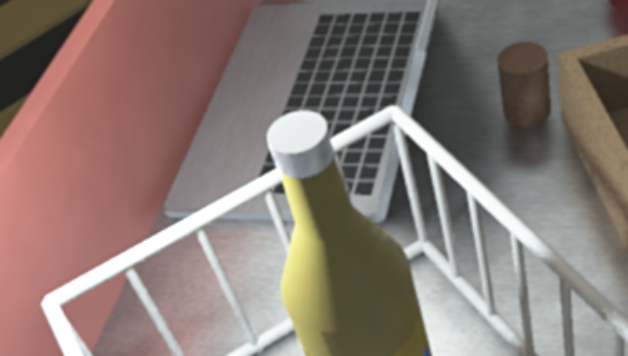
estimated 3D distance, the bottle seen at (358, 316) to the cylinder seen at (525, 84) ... 38.6 cm
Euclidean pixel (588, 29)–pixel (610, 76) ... 13.7 cm
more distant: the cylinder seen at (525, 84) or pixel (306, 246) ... the cylinder seen at (525, 84)
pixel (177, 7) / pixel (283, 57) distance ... 13.1 cm
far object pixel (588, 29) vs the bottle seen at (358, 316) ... pixel (588, 29)
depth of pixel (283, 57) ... 100.6 cm
